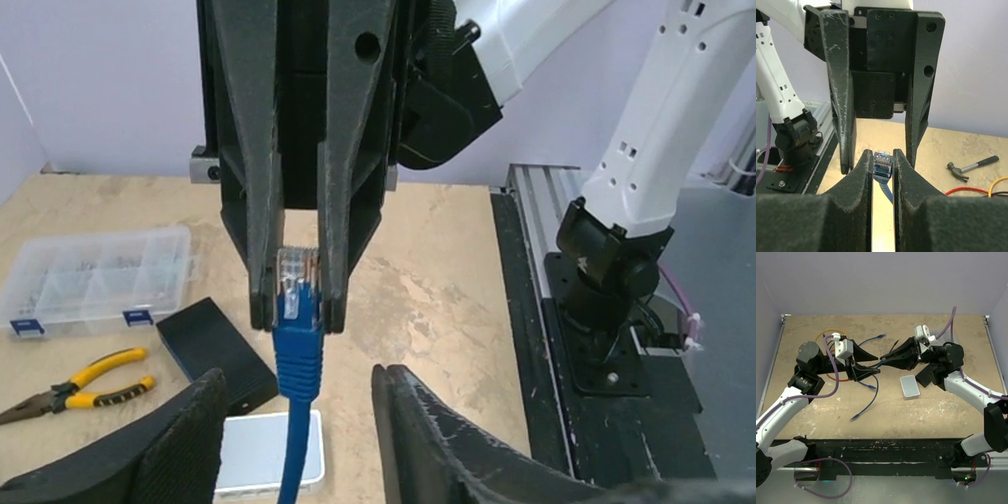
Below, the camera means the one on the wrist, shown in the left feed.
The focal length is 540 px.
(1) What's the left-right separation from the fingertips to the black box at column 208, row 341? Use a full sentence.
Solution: Compared with the fingertips, the black box at column 208, row 341 sits off to the side by 12.2 cm left.
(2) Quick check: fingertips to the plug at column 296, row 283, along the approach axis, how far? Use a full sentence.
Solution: Along the tool axis, the plug at column 296, row 283 sits beyond the tool tip by 1.3 cm.
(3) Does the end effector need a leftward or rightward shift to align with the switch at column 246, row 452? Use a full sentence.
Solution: To bring the tool in line with the switch at column 246, row 452, nudge it left.
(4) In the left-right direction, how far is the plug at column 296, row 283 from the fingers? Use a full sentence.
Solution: The left/right gap between the gripper fingers and the plug at column 296, row 283 measures 0.3 cm left.
